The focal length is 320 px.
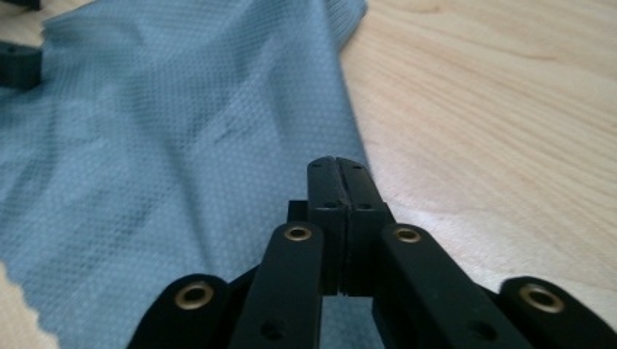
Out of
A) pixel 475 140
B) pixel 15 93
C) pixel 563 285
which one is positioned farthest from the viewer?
pixel 15 93

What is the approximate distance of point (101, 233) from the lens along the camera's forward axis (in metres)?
0.13

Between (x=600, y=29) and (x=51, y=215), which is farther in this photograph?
(x=600, y=29)

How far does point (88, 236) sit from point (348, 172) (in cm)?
11.2

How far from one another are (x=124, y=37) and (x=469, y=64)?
0.19 m

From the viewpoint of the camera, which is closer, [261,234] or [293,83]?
[261,234]

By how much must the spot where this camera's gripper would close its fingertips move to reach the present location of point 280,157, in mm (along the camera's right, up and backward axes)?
(-21, 14, -29)

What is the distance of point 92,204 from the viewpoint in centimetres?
13.6

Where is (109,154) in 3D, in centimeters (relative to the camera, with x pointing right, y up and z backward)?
(-9.2, 0.9, -14.6)

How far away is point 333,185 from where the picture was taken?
9.0 cm

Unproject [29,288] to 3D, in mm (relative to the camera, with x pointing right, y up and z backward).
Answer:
(-109, -45, -123)

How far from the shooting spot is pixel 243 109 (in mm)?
152

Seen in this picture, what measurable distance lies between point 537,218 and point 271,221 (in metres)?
0.11

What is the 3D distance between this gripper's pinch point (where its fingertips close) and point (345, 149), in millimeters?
30

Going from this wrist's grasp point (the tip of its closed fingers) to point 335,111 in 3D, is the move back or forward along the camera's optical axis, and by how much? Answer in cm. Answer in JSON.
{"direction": "forward", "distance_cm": 3.2}

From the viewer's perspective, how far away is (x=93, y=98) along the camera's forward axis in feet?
0.53

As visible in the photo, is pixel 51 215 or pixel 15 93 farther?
pixel 15 93

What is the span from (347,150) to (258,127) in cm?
4.4

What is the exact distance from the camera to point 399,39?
0.17 meters

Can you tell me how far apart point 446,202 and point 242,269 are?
8.6 cm

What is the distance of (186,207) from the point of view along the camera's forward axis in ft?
0.44

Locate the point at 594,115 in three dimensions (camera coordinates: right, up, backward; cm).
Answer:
(13.3, 2.7, -14.6)

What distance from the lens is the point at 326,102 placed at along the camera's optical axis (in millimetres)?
146

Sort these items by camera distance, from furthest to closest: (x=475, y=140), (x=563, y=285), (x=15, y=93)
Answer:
(x=15, y=93) > (x=475, y=140) > (x=563, y=285)

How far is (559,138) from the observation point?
0.14m

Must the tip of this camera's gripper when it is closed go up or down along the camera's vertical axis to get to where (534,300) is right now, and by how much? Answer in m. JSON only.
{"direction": "down", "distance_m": 0.016}

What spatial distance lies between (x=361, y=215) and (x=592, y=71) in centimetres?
16.3
